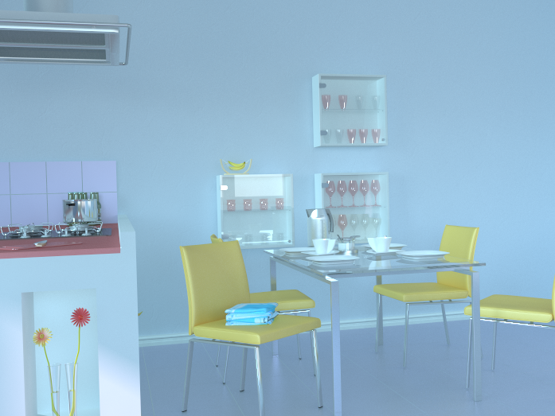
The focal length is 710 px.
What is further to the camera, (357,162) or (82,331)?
(357,162)

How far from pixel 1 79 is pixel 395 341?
2.75 meters

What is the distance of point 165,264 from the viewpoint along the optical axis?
14.3 feet

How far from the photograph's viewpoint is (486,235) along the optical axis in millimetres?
4822

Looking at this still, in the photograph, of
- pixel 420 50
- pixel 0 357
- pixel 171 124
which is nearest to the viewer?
pixel 0 357

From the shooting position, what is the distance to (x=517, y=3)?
484cm

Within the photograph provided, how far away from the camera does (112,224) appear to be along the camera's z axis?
4069mm

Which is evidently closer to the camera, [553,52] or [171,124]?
[171,124]

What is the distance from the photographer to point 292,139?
4505 millimetres

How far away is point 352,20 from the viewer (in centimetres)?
458

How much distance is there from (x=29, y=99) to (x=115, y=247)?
84.6 inches

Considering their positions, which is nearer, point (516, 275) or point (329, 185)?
point (329, 185)

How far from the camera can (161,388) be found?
338 centimetres

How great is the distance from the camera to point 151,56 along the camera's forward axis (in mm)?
4301

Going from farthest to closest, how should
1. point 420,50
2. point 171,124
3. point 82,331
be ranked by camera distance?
1. point 420,50
2. point 171,124
3. point 82,331

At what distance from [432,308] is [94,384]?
2694 millimetres

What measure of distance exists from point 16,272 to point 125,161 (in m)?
2.05

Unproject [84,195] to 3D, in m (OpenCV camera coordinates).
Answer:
(-1.08, -0.07, 4.03)

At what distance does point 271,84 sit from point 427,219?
4.52ft

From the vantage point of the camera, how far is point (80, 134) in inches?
166

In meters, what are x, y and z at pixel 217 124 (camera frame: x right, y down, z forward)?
(-0.37, -0.52, 4.40)

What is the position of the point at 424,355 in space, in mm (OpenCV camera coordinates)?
(806, 806, 3830)

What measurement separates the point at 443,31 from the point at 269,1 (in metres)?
1.21
